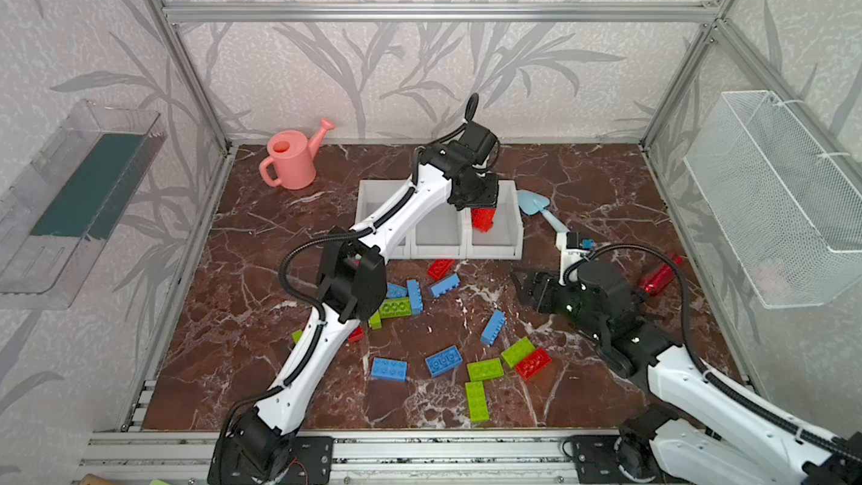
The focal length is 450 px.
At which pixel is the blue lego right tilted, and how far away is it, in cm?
(497, 320), 88.1 cm
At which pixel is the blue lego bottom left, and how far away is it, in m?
(382, 368), 0.835 m
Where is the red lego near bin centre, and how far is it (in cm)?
(439, 269), 96.0 cm
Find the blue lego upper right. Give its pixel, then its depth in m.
(453, 281), 0.936 m
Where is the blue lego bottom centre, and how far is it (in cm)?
(439, 363), 83.7 cm
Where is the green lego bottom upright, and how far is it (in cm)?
(475, 391), 81.0 cm
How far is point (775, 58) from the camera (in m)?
0.847
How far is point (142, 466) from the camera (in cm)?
76.0
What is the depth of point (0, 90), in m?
0.616
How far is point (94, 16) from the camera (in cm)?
79.1
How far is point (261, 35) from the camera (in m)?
1.020
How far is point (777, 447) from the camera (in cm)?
44.9
